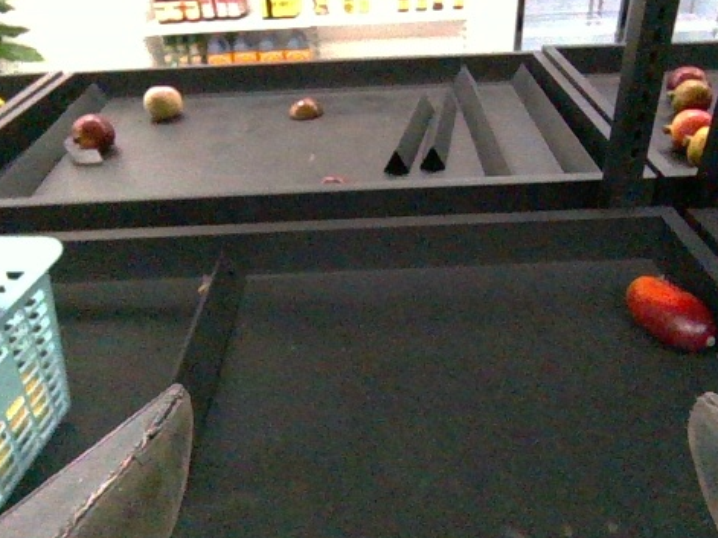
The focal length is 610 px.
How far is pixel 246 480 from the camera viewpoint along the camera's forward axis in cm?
57.1

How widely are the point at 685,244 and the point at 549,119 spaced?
1.759 feet

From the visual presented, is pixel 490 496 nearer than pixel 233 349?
Yes

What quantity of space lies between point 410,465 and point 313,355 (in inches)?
7.73

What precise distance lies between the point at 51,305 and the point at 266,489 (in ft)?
0.86

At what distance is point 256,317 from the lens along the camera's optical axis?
78.5cm

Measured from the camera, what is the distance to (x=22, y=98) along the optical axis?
136.0 cm

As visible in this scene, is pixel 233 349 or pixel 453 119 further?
pixel 453 119

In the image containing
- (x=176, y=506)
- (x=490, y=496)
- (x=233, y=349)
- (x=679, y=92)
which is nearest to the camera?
(x=176, y=506)

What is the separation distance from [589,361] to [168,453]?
665 millimetres

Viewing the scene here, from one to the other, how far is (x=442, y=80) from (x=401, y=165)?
21.88 inches

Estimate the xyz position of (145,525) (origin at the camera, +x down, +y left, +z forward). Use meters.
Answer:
(0.035, 0.029, 0.084)

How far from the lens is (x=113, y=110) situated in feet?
4.90

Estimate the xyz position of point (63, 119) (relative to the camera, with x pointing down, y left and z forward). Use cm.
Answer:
(-32.9, 65.0, 136.7)

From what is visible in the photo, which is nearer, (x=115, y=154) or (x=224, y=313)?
(x=224, y=313)

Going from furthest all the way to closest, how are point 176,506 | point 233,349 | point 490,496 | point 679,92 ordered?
1. point 679,92
2. point 233,349
3. point 490,496
4. point 176,506

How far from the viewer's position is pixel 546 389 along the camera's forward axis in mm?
651

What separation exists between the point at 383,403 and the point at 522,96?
1.02m

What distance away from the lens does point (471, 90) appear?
4.599 feet

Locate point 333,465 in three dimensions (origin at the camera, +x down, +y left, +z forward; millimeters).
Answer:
(189, 24, 582)

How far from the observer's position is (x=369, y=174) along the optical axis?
1.12 m

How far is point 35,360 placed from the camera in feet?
1.88

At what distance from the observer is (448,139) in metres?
1.23
